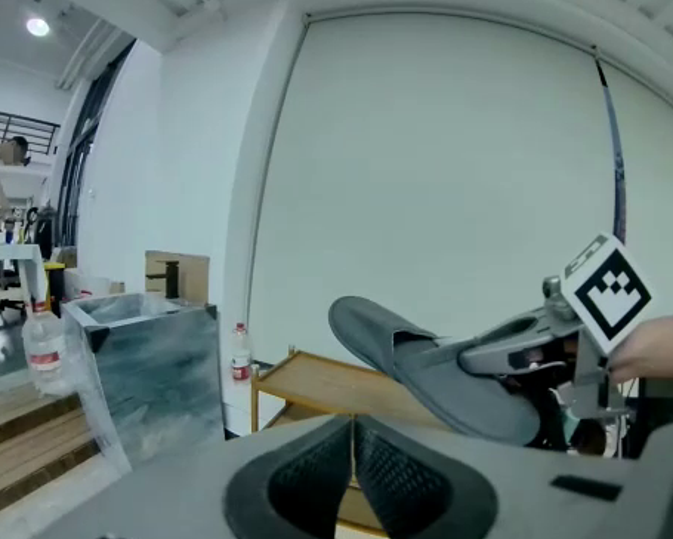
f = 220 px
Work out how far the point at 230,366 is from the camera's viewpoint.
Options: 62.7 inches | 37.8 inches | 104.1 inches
37.8 inches
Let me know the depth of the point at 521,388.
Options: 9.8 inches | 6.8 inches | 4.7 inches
6.8 inches
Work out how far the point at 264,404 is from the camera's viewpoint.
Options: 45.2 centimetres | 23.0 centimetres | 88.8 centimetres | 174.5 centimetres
88.8 centimetres
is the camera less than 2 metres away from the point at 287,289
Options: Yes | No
Yes
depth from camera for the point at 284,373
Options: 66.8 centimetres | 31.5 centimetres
66.8 centimetres
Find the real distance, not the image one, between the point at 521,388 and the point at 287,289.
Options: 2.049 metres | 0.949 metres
0.949 metres
